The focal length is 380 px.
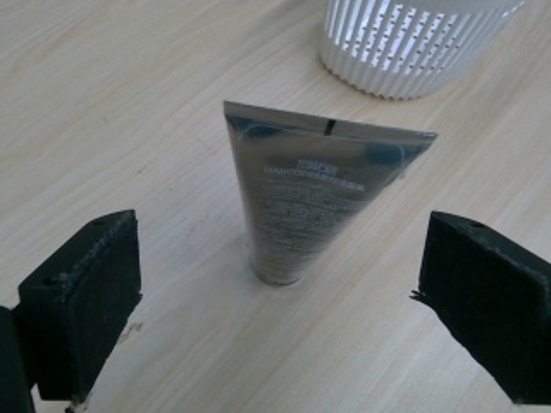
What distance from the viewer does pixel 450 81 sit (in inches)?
11.72

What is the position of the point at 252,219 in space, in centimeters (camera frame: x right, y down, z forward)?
(-1.0, 0.6, 16.1)

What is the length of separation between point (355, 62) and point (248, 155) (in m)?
0.19

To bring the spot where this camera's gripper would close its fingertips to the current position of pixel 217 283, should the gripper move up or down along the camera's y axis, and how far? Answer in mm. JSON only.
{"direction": "down", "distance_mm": 40}

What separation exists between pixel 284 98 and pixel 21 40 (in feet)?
0.74

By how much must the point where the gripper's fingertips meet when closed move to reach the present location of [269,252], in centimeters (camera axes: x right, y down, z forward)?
(-0.4, 1.5, 6.8)

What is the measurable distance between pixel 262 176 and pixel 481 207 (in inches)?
7.95

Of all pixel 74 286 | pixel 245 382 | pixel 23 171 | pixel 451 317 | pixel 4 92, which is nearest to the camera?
pixel 74 286

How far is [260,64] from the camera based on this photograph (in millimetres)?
304

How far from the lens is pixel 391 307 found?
0.23 m

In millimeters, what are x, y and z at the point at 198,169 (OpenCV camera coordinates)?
(-54, -26, 259)

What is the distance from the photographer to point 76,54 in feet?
0.96

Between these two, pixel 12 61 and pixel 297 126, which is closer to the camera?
pixel 297 126

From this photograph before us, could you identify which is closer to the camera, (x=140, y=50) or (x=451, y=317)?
(x=451, y=317)

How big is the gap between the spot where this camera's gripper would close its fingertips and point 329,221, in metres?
0.04

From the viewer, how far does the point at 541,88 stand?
1.053ft

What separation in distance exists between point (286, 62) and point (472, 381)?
0.842ft

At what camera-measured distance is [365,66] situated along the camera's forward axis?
0.27m

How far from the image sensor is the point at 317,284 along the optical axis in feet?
0.77

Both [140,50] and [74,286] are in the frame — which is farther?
[140,50]

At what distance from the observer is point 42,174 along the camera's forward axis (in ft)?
0.81

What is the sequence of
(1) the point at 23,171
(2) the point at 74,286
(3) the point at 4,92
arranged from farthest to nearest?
(3) the point at 4,92 > (1) the point at 23,171 > (2) the point at 74,286

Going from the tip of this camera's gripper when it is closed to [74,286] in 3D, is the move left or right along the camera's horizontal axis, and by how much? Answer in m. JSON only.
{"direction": "left", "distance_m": 0.037}

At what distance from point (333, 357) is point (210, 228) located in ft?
0.35

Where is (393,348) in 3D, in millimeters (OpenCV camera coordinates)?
(69, 84, 224)

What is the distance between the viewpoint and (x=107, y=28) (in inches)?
12.09

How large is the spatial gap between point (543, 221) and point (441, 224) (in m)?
0.23
